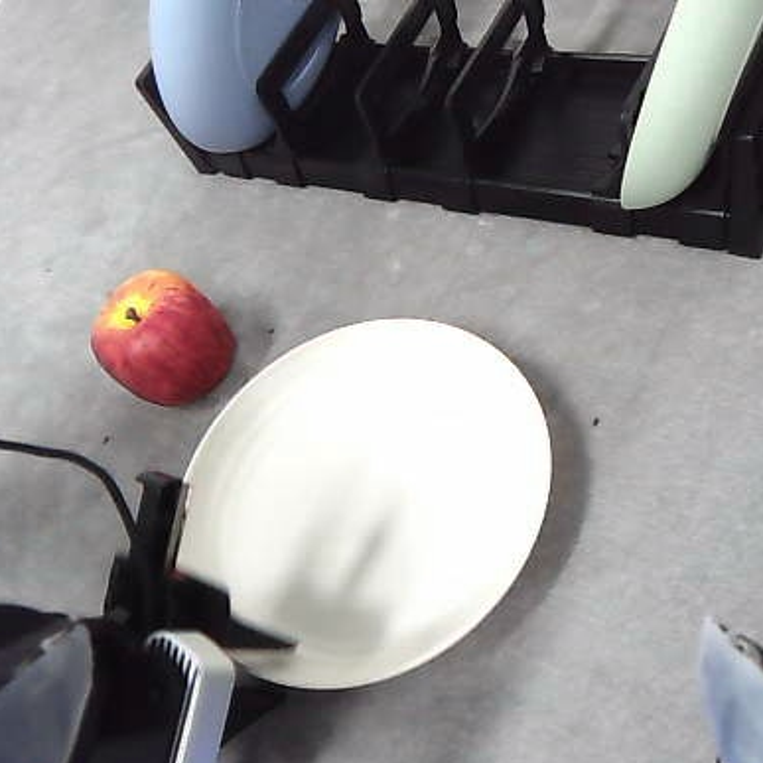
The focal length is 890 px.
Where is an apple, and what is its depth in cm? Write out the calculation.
Position in the image: (166, 336)
Endpoints: (112, 291), (211, 390)
Apparent size = √((211 − 112)² + (390 − 291)²) = 140 px
Real size ≈ 7.7 cm
Depth = focal length × real size ÷ apparent size = 890 × 7.7 ÷ 140 = 49.0 cm
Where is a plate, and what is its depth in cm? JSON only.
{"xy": [383, 476], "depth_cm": 46.2}
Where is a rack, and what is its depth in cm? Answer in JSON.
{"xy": [558, 166], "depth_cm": 50.8}
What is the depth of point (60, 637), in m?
0.116
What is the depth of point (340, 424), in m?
0.487
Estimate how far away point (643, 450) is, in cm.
41.7
